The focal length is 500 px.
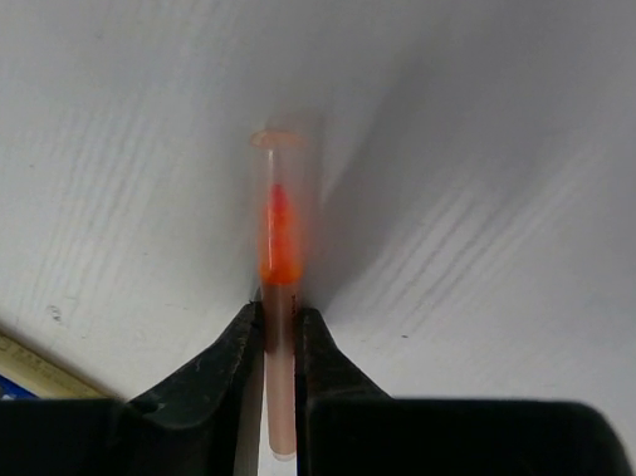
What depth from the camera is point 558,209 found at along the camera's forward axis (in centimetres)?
12.2

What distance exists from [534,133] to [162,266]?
0.10 metres

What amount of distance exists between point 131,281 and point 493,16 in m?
0.12

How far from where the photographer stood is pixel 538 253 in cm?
12.9

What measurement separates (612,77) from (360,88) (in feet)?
0.17

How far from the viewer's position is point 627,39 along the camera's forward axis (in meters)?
0.10

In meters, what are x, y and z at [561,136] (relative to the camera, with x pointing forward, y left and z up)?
(0.113, -0.055, 0.023)

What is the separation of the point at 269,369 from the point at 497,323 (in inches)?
2.66

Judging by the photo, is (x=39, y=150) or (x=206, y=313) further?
(x=206, y=313)

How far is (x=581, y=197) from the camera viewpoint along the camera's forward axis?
4.72 inches

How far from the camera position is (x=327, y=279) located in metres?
0.14

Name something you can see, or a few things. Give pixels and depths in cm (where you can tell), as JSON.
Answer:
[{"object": "yellow pen", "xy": [10, 356], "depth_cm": 15.5}, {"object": "counter", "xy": [512, 207], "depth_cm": 12.4}, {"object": "clear pinkish tube", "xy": [282, 225]}]

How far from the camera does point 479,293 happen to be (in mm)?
137

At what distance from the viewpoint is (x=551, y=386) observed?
0.500 ft

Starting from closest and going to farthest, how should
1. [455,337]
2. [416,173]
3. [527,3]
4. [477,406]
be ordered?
[477,406] → [527,3] → [416,173] → [455,337]

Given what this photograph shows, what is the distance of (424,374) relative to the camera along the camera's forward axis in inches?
6.09

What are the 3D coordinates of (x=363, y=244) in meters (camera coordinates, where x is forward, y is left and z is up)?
(0.133, -0.012, -0.002)

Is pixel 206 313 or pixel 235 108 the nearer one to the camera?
pixel 235 108
